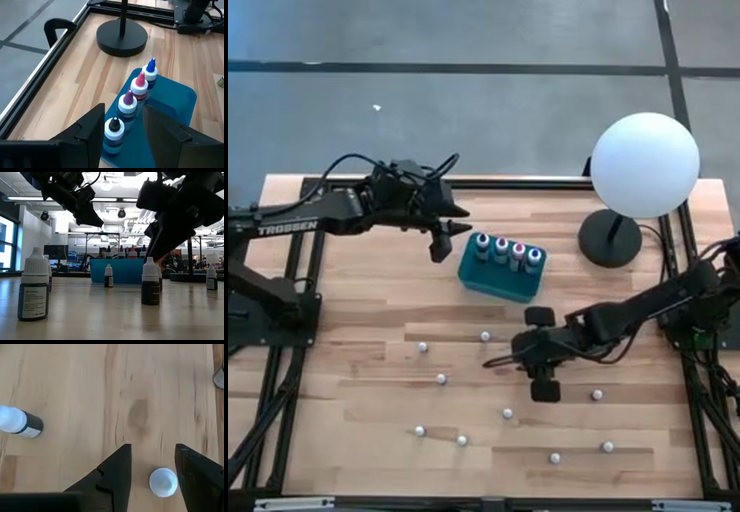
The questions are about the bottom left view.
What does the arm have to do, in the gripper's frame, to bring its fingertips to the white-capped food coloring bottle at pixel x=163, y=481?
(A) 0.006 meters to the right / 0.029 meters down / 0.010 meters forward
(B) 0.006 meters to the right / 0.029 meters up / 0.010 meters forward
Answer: (A)
